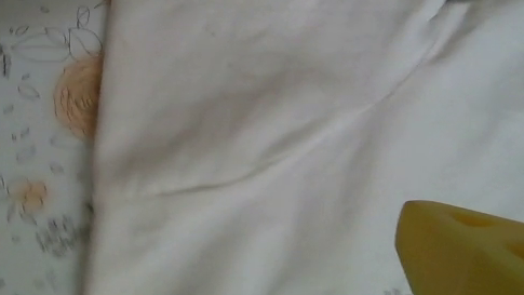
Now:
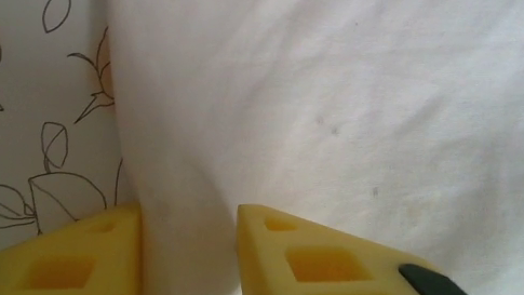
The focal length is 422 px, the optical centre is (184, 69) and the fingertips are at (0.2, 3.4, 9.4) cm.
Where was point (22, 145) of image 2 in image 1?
[68, 13]
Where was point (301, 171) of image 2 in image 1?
[195, 48]
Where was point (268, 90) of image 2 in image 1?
[183, 10]
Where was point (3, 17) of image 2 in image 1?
out of view
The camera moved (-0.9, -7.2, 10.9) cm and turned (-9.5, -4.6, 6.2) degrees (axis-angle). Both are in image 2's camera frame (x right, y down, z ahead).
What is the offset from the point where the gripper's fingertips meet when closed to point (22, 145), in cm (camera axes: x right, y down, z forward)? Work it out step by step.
Match in image 1: (68, 13)
Lens distortion: small
Corrected for the turn = (68, 13) rotated by (9.5, 4.6, -6.2) degrees = (91, -47)
Parallax in y = -47 - 145 = -192 px
Pixels from centre = -47 - 69 = -116 px
Depth = (focal length * move down - pixels from centre * move ahead) / parallax = (422 * (-7.2) - (-116) * 10.9) / (-192) = (-3038.4 - (-1264.4)) / (-192) = -1774 / (-192) = 9.2 cm
Right of the camera = (x - centre x) * depth / focal length = (22 - 184) * 9.2 / 422 = -3.5 cm
Down from the camera = (y - centre y) * depth / focal length = (145 - 69) * 9.2 / 422 = 1.7 cm
From the fingertips = (right, down, depth) - fingertips = (-3.5, 1.7, 9.2) - (0.2, 3.4, 9.4) = (-3.7, -1.7, -0.2) cm
Is that point where the fingertips would close? maybe
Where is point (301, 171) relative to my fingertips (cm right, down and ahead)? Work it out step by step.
Match in image 1: (195, 48)
Lens distortion: small
Corrected for the turn = (195, 48) rotated by (9.5, 4.6, -6.2) degrees = (223, -27)
Parallax in y = -27 - 171 = -198 px
Pixels from centre = -27 - 69 = -96 px
Depth = (focal length * move down - pixels from centre * move ahead) / parallax = (422 * (-7.2) - (-96) * 10.9) / (-198) = (-3038.4 - (-1046.4)) / (-198) = -1992 / (-198) = 10.1 cm
Right of the camera = (x - centre x) * depth / focal length = (301 - 184) * 10.1 / 422 = 2.8 cm
Down from the camera = (y - centre y) * depth / focal length = (171 - 69) * 10.1 / 422 = 2.4 cm
From the fingertips = (right, down, depth) - fingertips = (2.8, 2.4, 10.1) - (0.2, 3.4, 9.4) = (2.6, -1.0, 0.7) cm
Is that point where the fingertips would close? maybe
